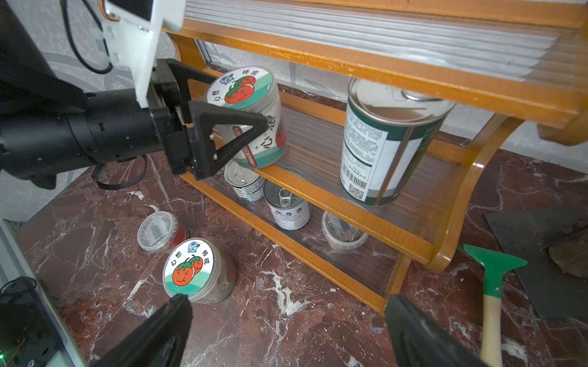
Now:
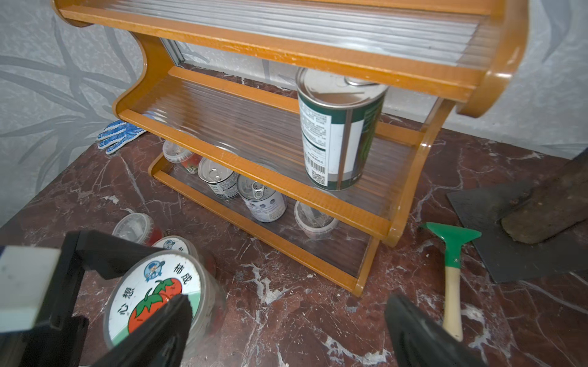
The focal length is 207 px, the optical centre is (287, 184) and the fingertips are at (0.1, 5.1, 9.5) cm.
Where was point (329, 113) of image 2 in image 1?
[386, 129]
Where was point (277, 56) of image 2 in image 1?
[332, 66]
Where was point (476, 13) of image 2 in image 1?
[562, 25]
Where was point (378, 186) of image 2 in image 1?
[412, 202]
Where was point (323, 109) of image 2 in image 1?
[378, 124]
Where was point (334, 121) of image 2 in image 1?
[390, 138]
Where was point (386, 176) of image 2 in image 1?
[420, 192]
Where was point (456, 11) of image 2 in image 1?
[537, 23]
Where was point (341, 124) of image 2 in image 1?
[397, 140]
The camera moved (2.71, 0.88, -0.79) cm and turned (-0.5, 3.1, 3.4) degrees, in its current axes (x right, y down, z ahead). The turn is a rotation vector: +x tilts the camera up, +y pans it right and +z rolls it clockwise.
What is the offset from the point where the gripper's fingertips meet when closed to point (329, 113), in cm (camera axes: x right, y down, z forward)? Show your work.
Same point in image 1: (386, 129)
Lens distortion: small
Without the rotation = (386, 129) rotated by (0.5, -3.1, -3.4) degrees = (369, 123)
Disparity in x = 369 - 329 = 40 px
Pixels from centre = 369 - 287 = 82 px
Depth = (focal length * move right - pixels from centre * move ahead) / disparity = (207 * 2.71 - 82 * (-0.79)) / 40 = (560.97 - (-64.78)) / 40 = 625.75 / 40 = 15.6 cm
Right of the camera ~ 3.2 cm
Down from the camera ~ -5.1 cm
From the fingertips = (right, down, depth) - fingertips = (3.2, -5.1, 15.6) - (0.1, 5.1, 9.5) = (3.1, -10.2, 6.1) cm
If I closed now, would that point be between the fingertips? no
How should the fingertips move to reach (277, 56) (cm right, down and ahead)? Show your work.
Same point in image 1: (332, 66)
Lens distortion: small
Without the rotation = (332, 66) rotated by (0.5, -3.1, -3.4) degrees = (314, 63)
Disparity in x = 314 - 277 = 37 px
Pixels from centre = 314 - 287 = 27 px
Depth = (focal length * move right - pixels from centre * move ahead) / disparity = (207 * 2.71 - 27 * (-0.79)) / 37 = (560.97 - (-21.33)) / 37 = 582.3 / 37 = 15.7 cm
Right of the camera ~ -0.7 cm
Down from the camera ~ -9.1 cm
From the fingertips = (right, down, depth) - fingertips = (-0.7, -9.1, 15.7) - (0.1, 5.1, 9.5) = (-0.8, -14.2, 6.2) cm
If I closed now, would that point be between the fingertips? no
